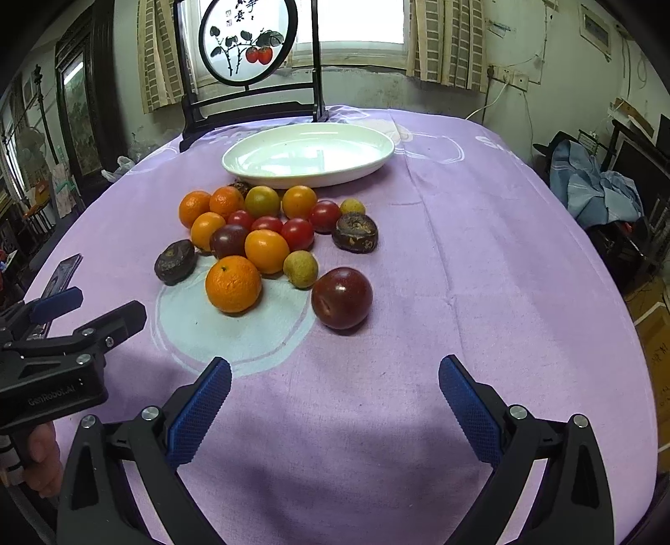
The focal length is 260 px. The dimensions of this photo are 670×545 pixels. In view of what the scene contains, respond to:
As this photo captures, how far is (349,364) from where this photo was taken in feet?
0.528

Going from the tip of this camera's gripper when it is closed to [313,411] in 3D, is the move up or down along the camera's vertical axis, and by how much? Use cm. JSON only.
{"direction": "down", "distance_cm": 3.8}

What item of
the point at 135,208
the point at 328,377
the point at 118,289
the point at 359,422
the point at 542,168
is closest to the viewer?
the point at 359,422

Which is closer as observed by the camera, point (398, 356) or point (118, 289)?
point (398, 356)

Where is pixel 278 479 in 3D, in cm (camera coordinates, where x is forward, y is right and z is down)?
(11.2, -3.3, 10.9)

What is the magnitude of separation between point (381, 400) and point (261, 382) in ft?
0.250

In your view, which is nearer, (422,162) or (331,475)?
(331,475)

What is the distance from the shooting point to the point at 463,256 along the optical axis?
222 mm

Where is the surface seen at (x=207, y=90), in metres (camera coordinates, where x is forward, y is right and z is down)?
(0.890, -0.641, -0.975)

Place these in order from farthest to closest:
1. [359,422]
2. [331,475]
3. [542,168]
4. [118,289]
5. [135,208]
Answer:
[542,168], [135,208], [118,289], [359,422], [331,475]

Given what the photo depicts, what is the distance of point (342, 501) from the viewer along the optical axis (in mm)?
104

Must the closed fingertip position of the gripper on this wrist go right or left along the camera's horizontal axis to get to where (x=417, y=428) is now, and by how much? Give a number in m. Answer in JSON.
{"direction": "right", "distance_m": 0.046}

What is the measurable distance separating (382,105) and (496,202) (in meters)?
0.965

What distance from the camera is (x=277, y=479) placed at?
0.369ft

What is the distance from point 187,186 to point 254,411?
36.3 cm

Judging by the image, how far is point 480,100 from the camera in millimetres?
803

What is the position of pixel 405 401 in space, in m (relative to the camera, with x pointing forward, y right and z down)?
(0.142, 0.042, 0.070)

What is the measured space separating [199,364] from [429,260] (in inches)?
8.13

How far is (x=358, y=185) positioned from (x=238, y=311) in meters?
0.218

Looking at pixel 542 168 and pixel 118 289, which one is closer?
pixel 118 289

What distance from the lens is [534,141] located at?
33.78 inches

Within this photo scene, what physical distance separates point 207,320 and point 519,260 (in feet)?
0.962

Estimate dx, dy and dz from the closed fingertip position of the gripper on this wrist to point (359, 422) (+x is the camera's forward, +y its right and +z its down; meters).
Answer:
(0.006, 0.012, 0.043)

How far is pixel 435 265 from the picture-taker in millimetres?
216

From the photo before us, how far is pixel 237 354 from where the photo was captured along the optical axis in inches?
6.55

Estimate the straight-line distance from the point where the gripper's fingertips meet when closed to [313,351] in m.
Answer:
0.043

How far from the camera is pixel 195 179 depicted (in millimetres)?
355
